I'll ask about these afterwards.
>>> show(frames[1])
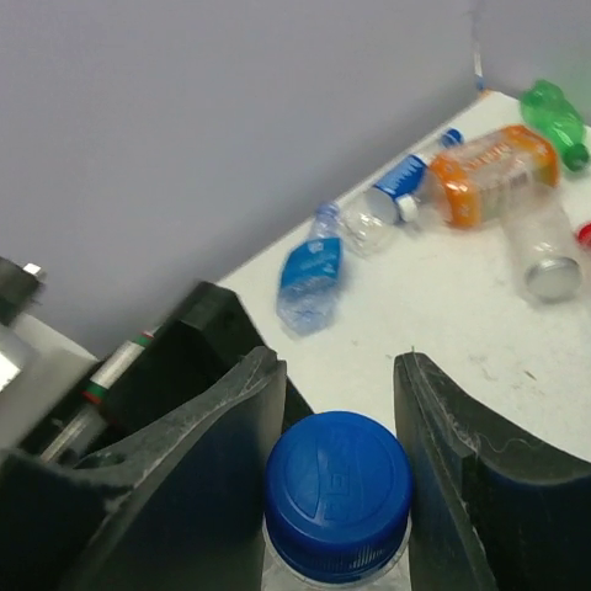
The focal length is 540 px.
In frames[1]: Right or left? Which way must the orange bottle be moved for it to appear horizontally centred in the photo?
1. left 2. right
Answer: 1
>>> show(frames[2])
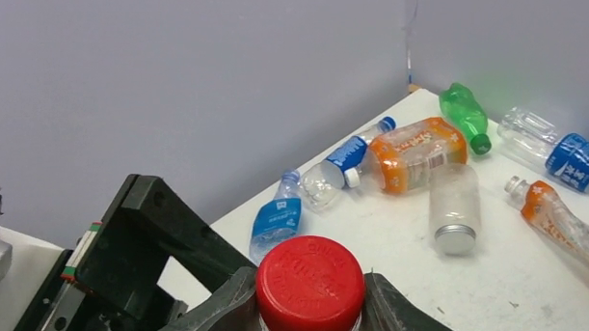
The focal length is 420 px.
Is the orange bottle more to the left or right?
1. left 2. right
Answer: 2
